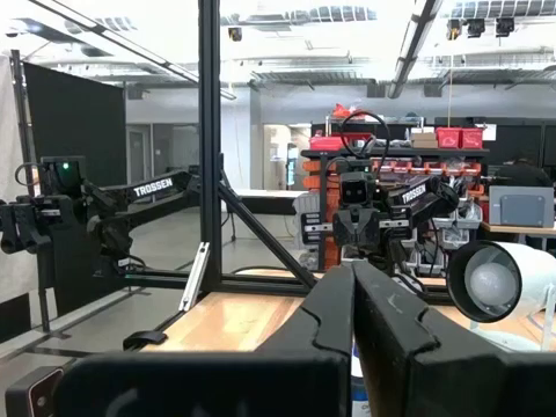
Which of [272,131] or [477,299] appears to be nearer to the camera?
[477,299]

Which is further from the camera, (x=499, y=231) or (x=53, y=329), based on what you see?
(x=53, y=329)

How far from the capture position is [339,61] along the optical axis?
15.254 feet

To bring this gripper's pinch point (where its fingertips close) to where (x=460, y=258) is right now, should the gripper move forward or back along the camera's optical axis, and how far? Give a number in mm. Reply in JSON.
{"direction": "forward", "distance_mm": 427}

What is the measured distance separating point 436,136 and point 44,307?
8.721 feet

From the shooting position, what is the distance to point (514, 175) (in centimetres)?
229.6

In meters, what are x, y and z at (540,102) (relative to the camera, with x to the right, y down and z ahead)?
(3.156, -1.279, 4.220)

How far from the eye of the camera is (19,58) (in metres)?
2.336

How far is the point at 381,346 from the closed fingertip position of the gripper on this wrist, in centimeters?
3.7

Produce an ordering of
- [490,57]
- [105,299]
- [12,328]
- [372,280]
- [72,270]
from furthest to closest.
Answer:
1. [490,57]
2. [105,299]
3. [72,270]
4. [12,328]
5. [372,280]

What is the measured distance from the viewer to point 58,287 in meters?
2.612

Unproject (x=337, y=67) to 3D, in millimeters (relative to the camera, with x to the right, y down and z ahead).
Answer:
(755, -1763, 4664)

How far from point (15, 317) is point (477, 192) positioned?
2.819 metres

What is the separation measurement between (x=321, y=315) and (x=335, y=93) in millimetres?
5043

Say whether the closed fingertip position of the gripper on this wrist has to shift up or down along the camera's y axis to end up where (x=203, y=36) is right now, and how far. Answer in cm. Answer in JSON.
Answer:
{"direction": "up", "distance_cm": 36.8}

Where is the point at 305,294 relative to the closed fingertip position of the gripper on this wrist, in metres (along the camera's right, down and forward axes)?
(0.037, 0.160, 0.670)

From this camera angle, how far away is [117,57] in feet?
15.722

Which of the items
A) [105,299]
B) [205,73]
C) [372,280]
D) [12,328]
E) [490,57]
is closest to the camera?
[372,280]

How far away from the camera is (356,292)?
0.282ft

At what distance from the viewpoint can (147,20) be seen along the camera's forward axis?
158.71 inches

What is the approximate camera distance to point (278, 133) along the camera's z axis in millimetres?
4886

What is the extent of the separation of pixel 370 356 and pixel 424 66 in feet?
16.516

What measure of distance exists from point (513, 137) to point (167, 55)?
4.193 m

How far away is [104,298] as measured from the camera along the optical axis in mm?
3021

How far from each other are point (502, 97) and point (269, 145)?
293.7 centimetres

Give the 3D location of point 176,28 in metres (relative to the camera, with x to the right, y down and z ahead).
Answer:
(-1.081, -1.944, 4.174)

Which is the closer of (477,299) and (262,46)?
(477,299)
